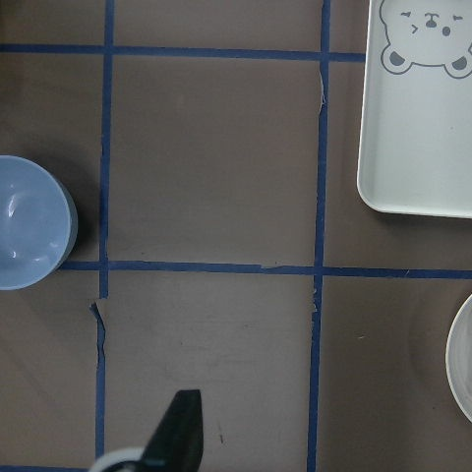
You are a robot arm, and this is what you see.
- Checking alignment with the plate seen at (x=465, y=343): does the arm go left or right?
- Right.
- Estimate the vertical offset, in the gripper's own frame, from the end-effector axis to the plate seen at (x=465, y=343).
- Down by 96 mm.
